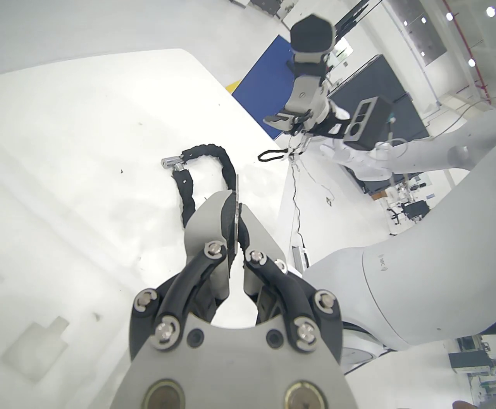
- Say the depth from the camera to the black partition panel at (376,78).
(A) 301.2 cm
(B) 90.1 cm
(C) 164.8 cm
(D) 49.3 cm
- (A)
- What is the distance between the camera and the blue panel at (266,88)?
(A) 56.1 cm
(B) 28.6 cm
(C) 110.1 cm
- (C)
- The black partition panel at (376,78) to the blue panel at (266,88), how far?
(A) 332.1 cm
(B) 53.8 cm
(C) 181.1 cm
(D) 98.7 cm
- (A)
